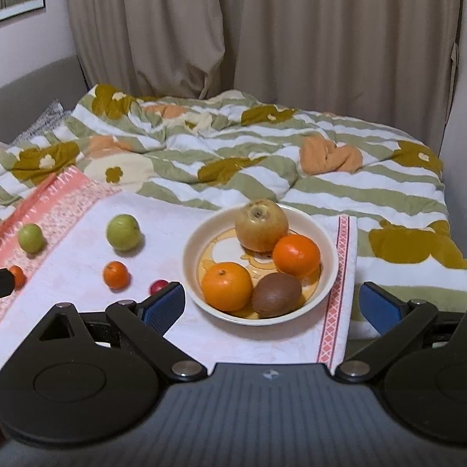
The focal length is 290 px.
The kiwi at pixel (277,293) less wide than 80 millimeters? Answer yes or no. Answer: Yes
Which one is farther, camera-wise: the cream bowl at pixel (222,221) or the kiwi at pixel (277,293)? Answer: Probably the cream bowl.
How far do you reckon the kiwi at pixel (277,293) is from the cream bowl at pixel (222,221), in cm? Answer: That's roughly 16.0 centimeters.
